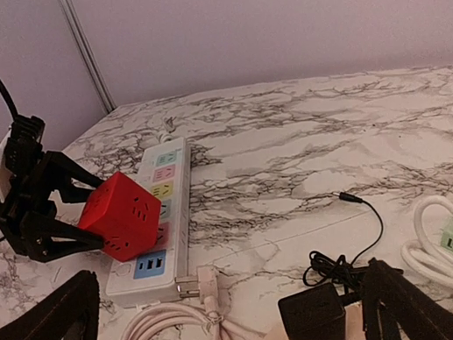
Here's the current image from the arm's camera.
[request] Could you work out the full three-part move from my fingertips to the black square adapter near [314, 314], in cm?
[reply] right by 4.8; down by 6.2; forward by 2.3
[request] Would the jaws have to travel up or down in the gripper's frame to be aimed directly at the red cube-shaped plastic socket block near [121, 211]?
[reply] down
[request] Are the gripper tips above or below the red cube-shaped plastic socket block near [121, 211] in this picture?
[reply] below
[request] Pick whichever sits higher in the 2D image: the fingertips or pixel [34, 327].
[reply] the fingertips
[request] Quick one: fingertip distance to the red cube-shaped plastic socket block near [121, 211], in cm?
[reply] 19.0
